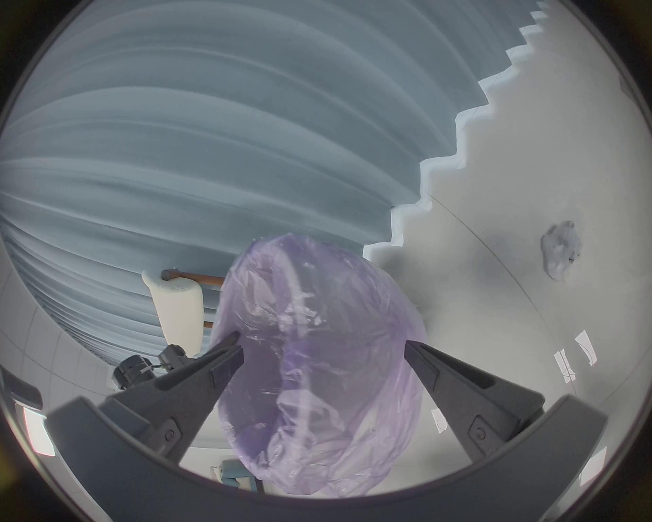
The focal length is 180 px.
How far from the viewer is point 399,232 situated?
0.597m

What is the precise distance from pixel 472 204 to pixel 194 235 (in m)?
0.787

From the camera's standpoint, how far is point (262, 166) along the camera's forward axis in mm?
389

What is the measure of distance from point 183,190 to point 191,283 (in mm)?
263

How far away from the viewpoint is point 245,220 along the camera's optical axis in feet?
1.662

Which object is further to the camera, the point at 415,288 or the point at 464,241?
the point at 415,288

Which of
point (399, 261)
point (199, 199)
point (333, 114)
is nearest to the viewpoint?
point (333, 114)

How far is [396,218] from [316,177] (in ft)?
1.042

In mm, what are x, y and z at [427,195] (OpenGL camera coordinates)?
(334, 211, -510)

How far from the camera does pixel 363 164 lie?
41.2cm

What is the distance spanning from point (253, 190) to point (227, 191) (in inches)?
2.88

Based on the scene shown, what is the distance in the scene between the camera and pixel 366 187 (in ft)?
1.679

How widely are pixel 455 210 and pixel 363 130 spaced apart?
1.099 ft

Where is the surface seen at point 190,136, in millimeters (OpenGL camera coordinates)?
(-323, 297, -301)

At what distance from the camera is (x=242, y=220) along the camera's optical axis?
503 millimetres

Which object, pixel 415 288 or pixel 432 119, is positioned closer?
pixel 432 119

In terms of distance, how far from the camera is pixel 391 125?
396mm

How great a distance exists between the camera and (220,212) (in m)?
0.471

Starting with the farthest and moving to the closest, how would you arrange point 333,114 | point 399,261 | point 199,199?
point 399,261 > point 199,199 > point 333,114

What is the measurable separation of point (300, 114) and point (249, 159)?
16.4 centimetres

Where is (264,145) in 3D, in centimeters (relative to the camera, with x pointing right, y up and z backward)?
(-14.9, 28.1, -37.1)

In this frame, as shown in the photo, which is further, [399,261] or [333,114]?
[399,261]

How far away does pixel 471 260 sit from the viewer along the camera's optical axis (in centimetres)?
37.1
